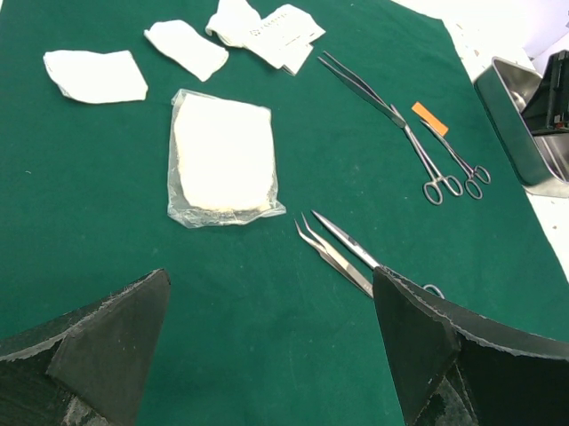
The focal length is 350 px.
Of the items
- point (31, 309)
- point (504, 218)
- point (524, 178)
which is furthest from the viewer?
point (524, 178)

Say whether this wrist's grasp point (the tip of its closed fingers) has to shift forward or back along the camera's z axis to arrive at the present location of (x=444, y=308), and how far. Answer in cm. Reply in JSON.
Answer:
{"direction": "back", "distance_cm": 5.1}

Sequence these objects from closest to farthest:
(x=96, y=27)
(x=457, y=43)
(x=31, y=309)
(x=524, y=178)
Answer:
(x=31, y=309) < (x=96, y=27) < (x=524, y=178) < (x=457, y=43)

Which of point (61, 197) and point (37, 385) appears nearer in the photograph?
point (37, 385)

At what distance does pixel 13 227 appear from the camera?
20.8 cm

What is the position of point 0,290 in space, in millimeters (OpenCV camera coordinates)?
(-163, 42, 193)

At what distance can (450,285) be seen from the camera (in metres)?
0.35

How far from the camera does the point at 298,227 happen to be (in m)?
0.30

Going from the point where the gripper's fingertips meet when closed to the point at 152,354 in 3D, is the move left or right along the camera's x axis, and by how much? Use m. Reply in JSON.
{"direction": "left", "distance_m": 0.043}

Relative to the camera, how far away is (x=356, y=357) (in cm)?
27.1

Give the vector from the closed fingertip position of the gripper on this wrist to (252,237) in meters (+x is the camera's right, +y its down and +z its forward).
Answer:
(-0.022, -0.007, 0.128)

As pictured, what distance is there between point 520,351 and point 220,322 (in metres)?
0.20

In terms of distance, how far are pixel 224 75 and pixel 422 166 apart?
24.9 cm

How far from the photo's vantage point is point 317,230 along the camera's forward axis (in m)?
0.31

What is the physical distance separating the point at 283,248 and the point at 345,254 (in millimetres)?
61

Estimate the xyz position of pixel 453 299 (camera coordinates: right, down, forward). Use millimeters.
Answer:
(163, 83, 343)

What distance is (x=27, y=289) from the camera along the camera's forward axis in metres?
0.20

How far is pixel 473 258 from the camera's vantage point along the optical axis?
1.257 ft

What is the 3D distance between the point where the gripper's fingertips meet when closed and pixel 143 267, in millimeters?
123

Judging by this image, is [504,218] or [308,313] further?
[504,218]

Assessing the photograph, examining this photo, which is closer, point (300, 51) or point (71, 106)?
point (71, 106)

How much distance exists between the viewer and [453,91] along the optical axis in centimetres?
52.9

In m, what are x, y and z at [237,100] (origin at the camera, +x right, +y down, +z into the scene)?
(-0.050, -0.110, 0.330)

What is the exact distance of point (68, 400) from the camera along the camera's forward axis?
0.08m

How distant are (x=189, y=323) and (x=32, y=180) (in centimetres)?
13.9

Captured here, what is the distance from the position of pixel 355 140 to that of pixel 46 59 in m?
0.28

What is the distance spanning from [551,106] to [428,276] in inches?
12.48
